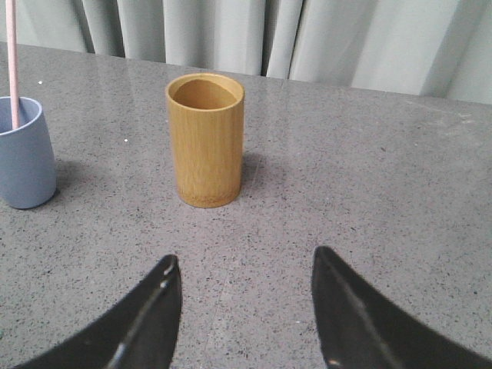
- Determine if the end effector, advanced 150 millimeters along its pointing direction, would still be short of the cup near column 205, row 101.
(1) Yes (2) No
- 1
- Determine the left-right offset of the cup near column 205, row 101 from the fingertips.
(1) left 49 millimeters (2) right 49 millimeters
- 1
